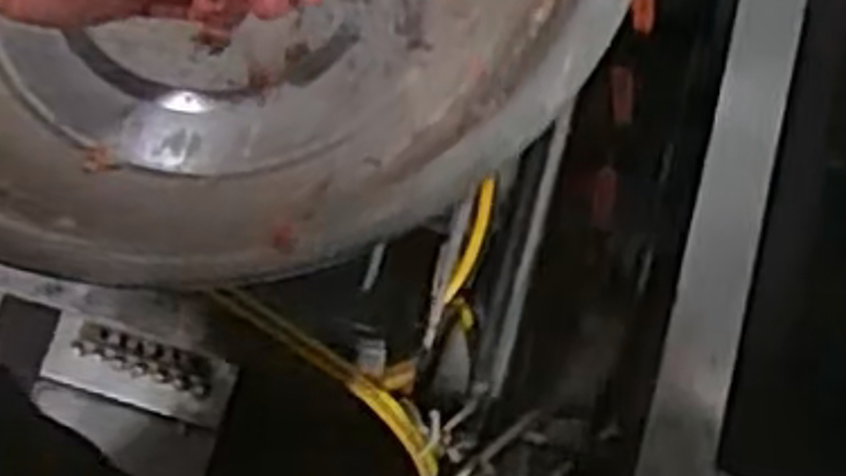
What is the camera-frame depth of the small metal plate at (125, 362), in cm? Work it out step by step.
Edges: (50, 341), (229, 399)
Actual span across the view ≈ 18.4 cm
Apparent span = √((229 - 50)² + (399 - 341)²) = 188 px
Focal length ≈ 1340 px
Distance from the camera = focal length · actual span / apparent span = 1340 · 18.4 / 188 = 131.1 cm
